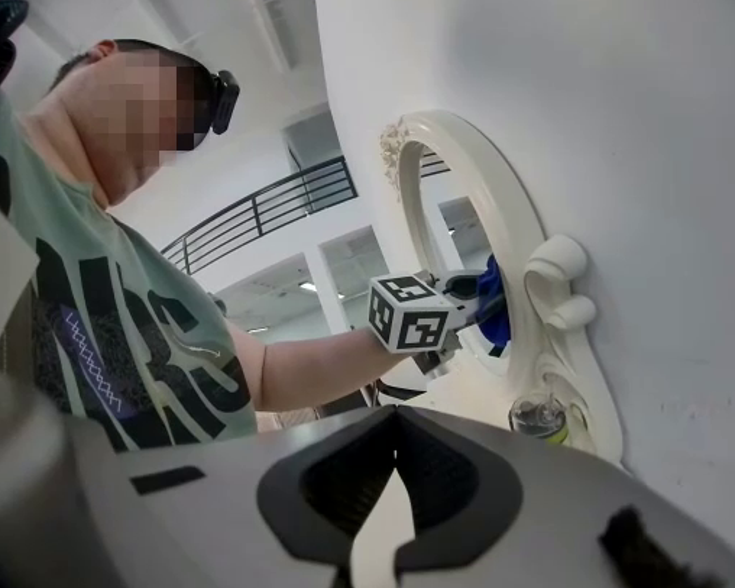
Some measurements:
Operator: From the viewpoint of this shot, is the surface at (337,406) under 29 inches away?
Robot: no
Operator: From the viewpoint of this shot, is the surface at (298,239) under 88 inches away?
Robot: no
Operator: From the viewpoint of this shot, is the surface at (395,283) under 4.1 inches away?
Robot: no
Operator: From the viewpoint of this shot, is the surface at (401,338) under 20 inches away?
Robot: yes
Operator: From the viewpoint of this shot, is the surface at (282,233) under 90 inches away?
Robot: no
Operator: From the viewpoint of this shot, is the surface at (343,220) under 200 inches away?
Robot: yes
